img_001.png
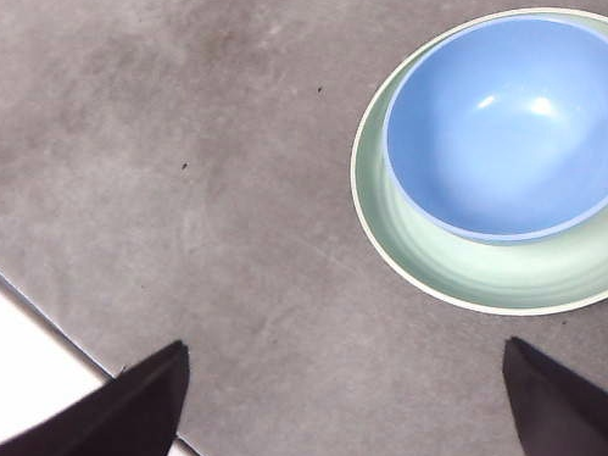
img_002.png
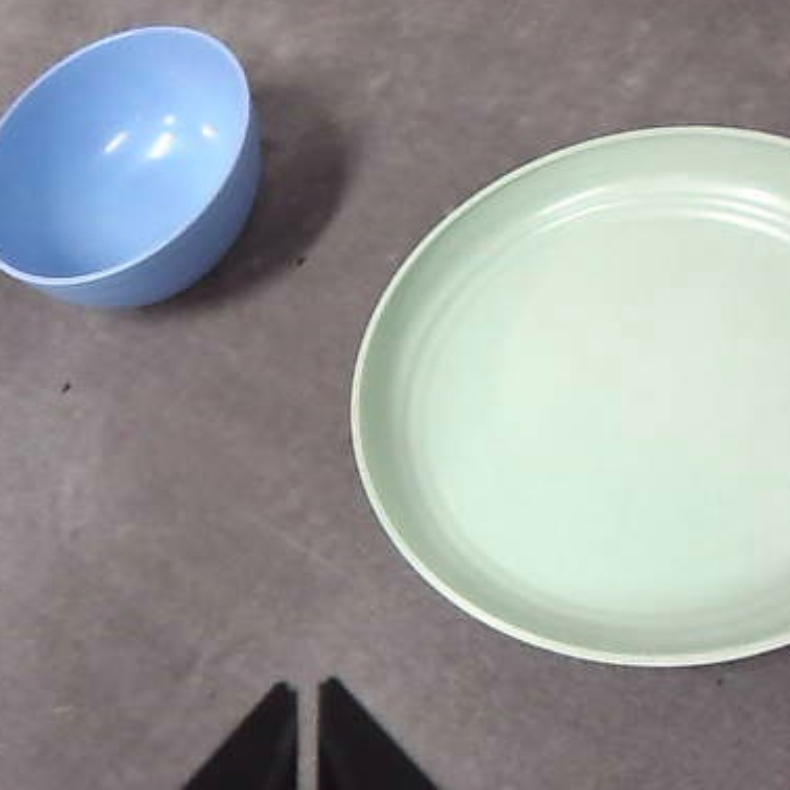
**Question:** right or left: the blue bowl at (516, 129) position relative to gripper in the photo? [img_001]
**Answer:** right

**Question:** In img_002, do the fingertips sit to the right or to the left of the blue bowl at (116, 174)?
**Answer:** right

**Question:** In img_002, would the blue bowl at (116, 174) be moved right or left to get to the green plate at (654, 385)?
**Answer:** right

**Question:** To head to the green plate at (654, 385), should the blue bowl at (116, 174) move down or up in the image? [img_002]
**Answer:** down

